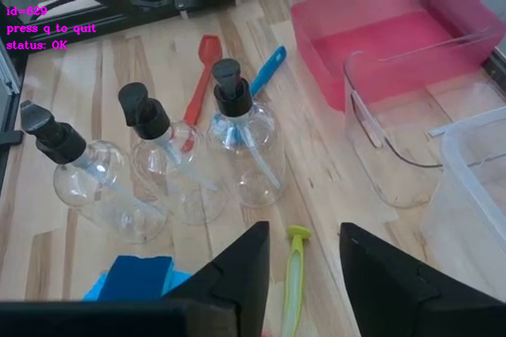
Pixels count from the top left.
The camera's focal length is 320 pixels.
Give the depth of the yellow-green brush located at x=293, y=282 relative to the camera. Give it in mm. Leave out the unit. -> 352
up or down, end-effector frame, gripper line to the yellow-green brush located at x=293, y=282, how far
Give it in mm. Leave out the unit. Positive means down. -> 175
